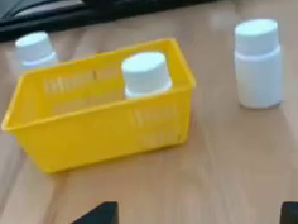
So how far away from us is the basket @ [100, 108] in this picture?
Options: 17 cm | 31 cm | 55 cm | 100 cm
31 cm
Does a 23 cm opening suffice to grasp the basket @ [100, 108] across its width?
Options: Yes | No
Yes
